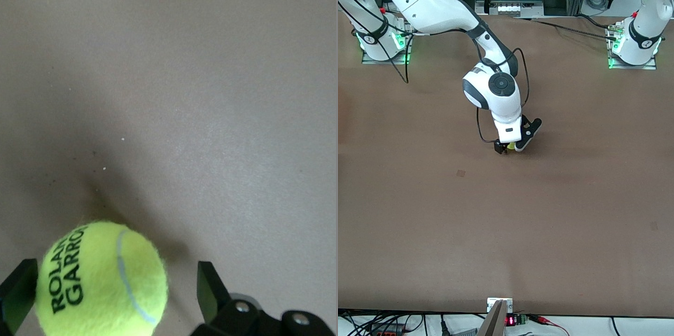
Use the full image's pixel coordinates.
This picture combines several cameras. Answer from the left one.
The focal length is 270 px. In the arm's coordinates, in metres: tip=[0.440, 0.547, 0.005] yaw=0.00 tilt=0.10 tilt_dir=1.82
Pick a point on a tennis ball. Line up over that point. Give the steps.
Tennis ball: at (102, 278)
Going straight down, the gripper lands at: (120, 267)
Offset right in the picture: about -0.003 m
Offset up in the picture: about 0.016 m (measured parallel to the ground, though from here the point appears below the landing spot)
Picture right, in the arm's axes = (cos(yaw), sin(yaw)) = (cos(0.00), sin(0.00)) = (1.000, 0.000)
Picture up, in the arm's axes = (-sin(yaw), cos(yaw)) = (0.000, 1.000)
Move = offset right * picture right + offset up * picture up = -0.003 * (1.000, 0.000) + 0.016 * (0.000, 1.000) = (-0.003, 0.016) m
Goal = tip + move = (0.440, 0.547) + (-0.003, 0.016) = (0.437, 0.563) m
Length of the move = sqrt((-0.003)^2 + 0.016^2) = 0.016 m
Lined up before moving (within 0.02 m)? 0.016 < 0.02, so yes
